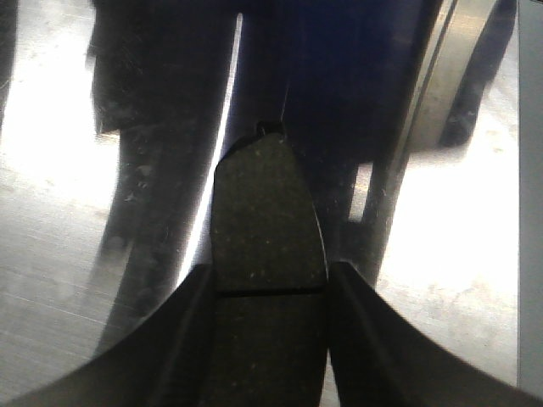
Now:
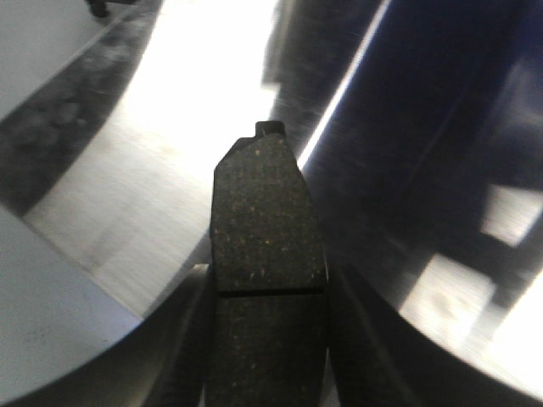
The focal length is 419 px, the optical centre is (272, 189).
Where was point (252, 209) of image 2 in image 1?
moved
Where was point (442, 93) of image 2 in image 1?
[159, 76]
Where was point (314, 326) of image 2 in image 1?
moved
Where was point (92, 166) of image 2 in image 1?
out of view
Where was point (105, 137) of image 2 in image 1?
out of view
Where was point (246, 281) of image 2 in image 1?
moved
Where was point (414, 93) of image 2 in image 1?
[133, 82]
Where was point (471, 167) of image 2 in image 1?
[189, 134]
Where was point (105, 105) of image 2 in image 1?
out of view
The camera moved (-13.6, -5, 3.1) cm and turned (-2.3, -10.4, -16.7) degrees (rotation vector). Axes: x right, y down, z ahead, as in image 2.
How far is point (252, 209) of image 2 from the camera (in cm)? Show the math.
In image 1: it moved, so can't triangulate
Estimated depth ≈ 13.3 cm
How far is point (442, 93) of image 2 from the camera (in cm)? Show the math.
In image 1: (159, 76)
Lens distortion: small
With the camera's turn undone = (159, 76) rotated by (2.3, 10.4, 16.7) degrees = (274, 44)
Disparity in x = 274 - 442 = -168 px
Pixels from centre = 274 - 272 = 2 px
Depth = (focal length * move right - pixels from centre * move ahead) / disparity = (419 * (-13.6) - 2 * 3.1) / (-168) = (-5698.4 - 6.2) / (-168) = -5704.6 / (-168) = 34.0 cm
